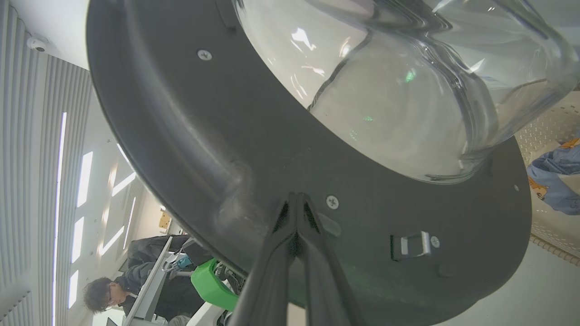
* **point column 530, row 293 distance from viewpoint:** 0.362 metres
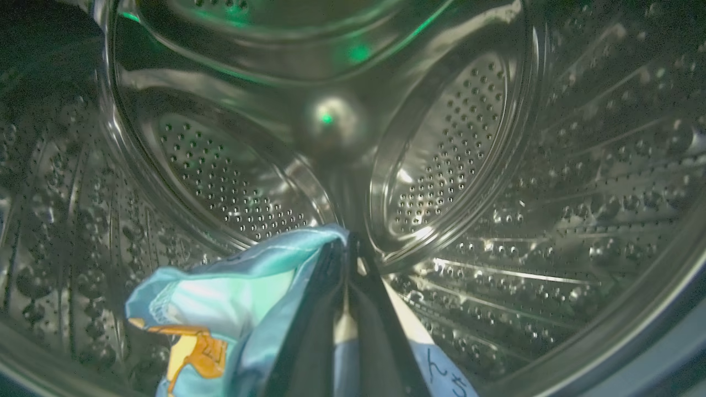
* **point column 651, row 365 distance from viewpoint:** 0.123 metres
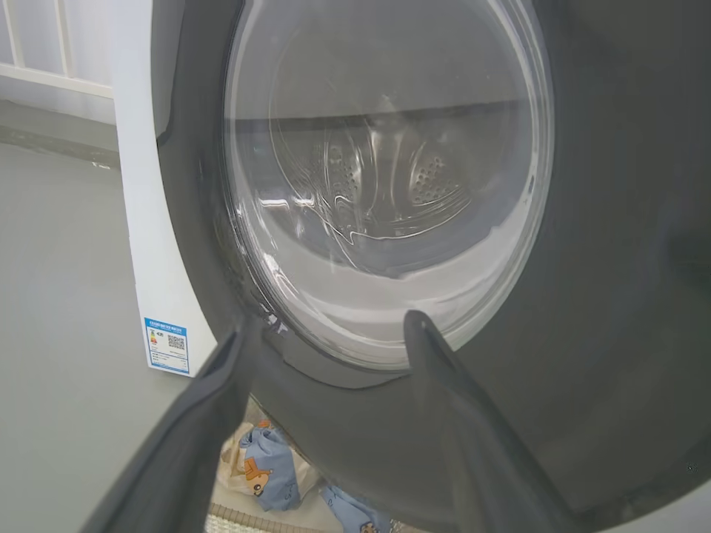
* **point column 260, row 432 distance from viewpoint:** 0.457 metres
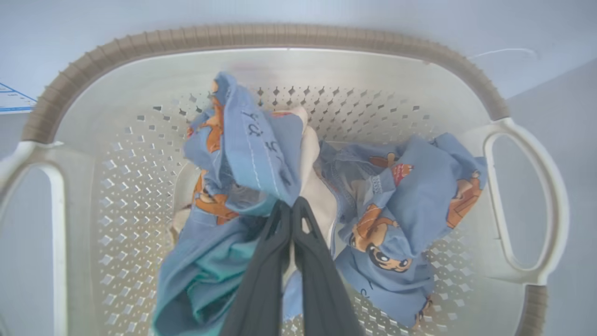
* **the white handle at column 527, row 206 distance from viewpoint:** 0.142 metres
